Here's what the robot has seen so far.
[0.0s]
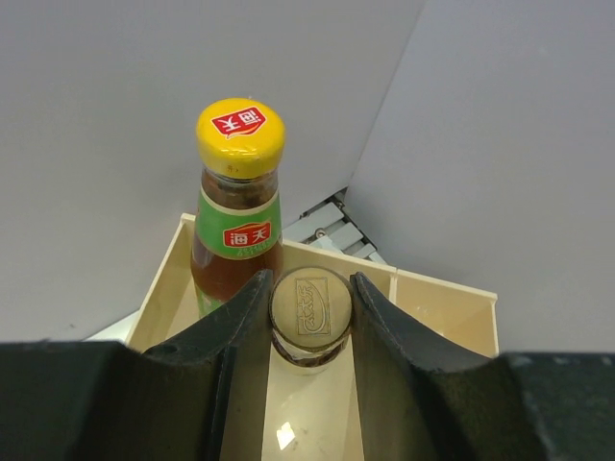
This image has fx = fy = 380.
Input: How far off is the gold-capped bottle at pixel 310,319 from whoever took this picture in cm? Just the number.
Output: 12.5
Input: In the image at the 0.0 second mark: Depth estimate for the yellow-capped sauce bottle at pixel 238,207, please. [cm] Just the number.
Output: 15.0
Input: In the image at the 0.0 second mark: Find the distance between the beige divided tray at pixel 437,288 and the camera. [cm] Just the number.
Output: 26.5
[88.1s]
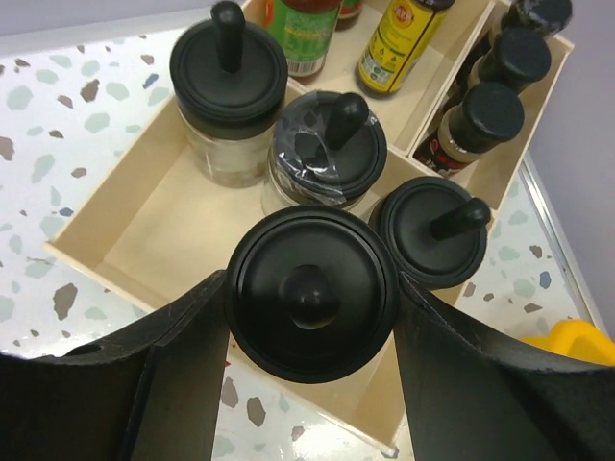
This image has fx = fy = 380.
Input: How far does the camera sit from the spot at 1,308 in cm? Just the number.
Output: 25.5
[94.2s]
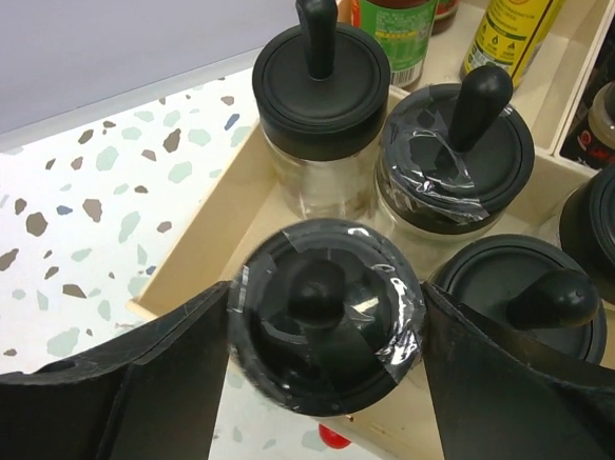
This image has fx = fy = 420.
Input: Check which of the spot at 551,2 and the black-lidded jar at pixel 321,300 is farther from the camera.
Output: spot at 551,2
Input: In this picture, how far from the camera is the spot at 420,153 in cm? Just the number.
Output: 16.4
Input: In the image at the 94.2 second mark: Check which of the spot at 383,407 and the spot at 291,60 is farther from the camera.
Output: spot at 383,407
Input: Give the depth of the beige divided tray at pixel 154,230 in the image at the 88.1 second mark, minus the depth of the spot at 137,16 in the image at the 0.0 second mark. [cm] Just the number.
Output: 14.2
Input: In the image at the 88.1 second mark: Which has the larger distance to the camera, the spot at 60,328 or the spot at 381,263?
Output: spot at 60,328
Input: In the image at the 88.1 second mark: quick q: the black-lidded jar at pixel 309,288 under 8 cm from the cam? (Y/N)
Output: N
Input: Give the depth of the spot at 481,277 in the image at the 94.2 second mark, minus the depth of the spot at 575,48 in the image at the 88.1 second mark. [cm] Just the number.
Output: -18.2
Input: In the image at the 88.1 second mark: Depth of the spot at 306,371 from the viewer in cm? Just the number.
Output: 12.9
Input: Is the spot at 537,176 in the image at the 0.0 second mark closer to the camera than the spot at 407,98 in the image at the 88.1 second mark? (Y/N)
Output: Y
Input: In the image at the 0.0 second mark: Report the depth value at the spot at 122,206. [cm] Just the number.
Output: 20.5
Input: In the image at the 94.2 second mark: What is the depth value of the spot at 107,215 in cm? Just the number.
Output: 29.7
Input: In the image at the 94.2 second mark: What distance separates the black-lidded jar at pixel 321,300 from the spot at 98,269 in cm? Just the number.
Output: 22.8
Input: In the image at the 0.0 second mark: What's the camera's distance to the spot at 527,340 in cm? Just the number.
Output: 30.4
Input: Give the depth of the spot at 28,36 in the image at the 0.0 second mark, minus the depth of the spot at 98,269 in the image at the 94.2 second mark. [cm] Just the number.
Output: -16.3
